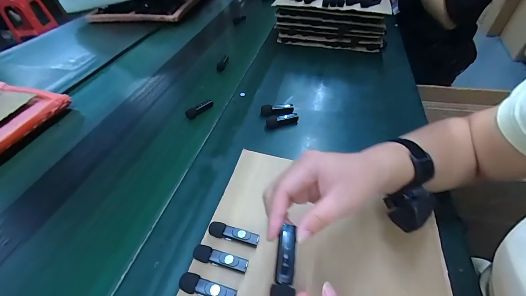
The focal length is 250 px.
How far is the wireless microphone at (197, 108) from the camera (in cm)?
52.9
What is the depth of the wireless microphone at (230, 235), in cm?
32.0
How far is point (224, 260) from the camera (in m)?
0.293
